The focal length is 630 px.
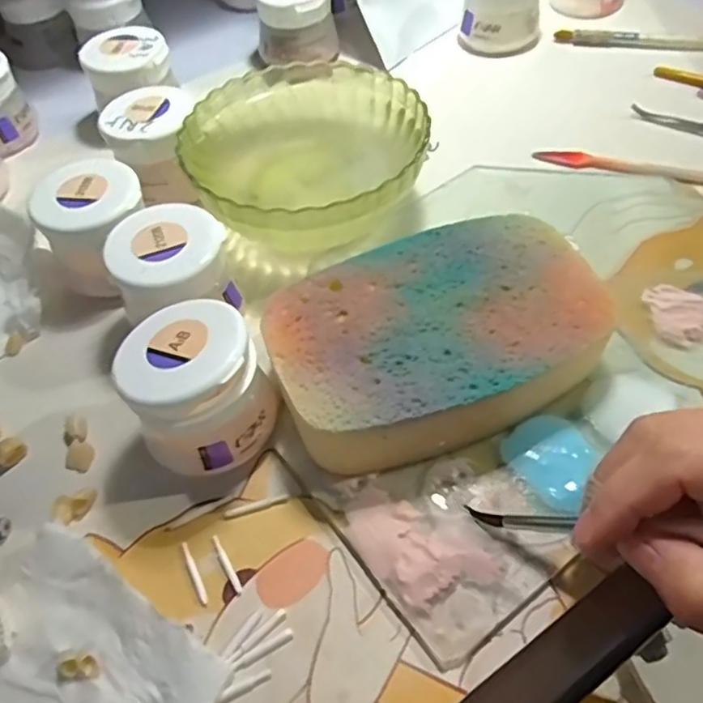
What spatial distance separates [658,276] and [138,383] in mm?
241

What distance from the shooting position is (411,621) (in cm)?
21.4

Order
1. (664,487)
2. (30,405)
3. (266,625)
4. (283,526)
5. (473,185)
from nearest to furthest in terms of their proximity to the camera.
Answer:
(664,487), (266,625), (283,526), (30,405), (473,185)

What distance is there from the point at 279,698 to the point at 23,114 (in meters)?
0.375

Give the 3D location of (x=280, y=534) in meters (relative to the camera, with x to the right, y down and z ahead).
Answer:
(-0.027, 0.070, 0.239)

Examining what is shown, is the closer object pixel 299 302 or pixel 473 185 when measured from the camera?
pixel 299 302

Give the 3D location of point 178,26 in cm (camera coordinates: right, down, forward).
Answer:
(-14.1, -26.5, 51.3)

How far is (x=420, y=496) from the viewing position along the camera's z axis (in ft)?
0.788

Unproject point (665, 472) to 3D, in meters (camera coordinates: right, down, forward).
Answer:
(0.090, 0.035, 0.180)

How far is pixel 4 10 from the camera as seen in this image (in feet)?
1.442

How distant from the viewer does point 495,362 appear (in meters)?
0.235

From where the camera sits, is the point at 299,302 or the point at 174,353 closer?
the point at 174,353

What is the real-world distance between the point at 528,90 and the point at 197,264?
0.287 m

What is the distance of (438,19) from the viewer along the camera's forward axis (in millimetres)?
455

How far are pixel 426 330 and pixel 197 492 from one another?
0.367 ft

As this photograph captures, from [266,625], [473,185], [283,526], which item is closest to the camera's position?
[266,625]

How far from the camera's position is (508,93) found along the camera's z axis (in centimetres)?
43.0

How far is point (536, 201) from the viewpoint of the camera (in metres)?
0.336

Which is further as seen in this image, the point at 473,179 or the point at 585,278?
the point at 473,179

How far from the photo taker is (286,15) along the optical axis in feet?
1.322

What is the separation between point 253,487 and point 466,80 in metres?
0.335

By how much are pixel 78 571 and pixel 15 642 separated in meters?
0.030

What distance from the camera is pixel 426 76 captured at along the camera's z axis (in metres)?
0.443
